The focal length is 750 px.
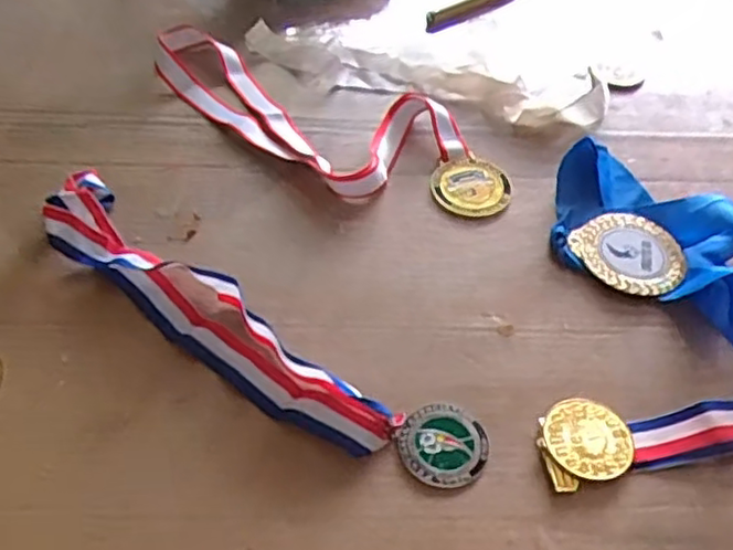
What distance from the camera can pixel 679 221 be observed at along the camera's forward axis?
1.689 feet

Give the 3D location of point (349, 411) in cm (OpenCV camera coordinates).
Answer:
(-0.9, 7.5, 41.6)

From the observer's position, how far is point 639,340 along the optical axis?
460 millimetres

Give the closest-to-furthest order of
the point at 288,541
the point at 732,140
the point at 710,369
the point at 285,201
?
the point at 288,541, the point at 710,369, the point at 285,201, the point at 732,140

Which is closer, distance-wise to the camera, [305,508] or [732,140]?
[305,508]

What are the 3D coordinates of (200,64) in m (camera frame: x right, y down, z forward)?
(-0.137, -0.174, 0.629)

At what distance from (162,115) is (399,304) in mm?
260

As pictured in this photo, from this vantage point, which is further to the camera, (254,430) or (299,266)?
(299,266)

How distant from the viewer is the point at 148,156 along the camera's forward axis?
0.56 m

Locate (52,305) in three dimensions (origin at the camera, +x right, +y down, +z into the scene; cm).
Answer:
(-18.9, 1.8, 46.5)

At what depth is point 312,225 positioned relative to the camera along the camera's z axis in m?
0.51

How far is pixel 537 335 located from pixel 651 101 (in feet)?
0.91

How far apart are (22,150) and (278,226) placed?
20.5 cm

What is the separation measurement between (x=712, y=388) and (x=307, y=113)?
0.36m

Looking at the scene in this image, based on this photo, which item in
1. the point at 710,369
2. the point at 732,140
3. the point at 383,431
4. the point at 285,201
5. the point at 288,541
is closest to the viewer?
the point at 288,541

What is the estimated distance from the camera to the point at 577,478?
1.295 ft

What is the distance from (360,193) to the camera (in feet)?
1.74

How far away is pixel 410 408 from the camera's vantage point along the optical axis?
0.42m

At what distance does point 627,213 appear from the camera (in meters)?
0.53

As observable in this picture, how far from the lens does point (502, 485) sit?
39.5 centimetres

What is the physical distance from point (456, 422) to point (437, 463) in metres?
0.03

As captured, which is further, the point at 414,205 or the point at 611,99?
the point at 611,99

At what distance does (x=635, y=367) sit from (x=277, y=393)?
0.22 metres
